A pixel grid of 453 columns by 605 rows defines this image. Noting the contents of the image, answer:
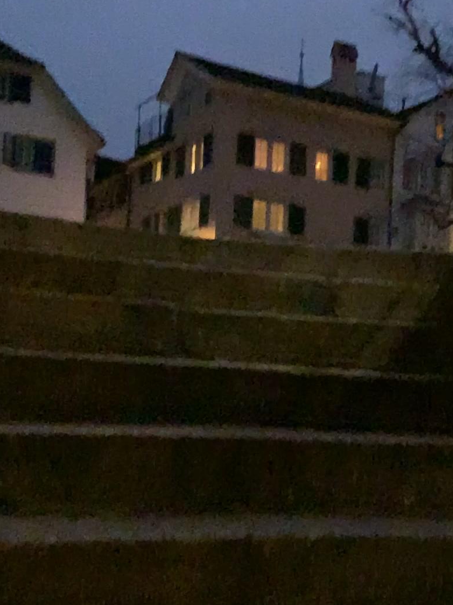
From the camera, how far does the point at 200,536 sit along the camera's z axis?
1.76 meters

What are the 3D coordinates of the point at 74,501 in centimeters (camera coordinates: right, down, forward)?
(-31, 41, 194)

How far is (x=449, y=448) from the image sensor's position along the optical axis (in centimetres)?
231

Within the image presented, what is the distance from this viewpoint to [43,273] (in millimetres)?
2884

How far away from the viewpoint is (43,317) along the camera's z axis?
8.71 feet

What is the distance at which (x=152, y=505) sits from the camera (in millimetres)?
1975

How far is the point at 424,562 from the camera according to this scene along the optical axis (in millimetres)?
1829

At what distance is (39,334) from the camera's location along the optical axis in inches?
101

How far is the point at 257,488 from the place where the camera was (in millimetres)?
2107

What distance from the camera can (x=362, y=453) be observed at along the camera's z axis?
2.27m
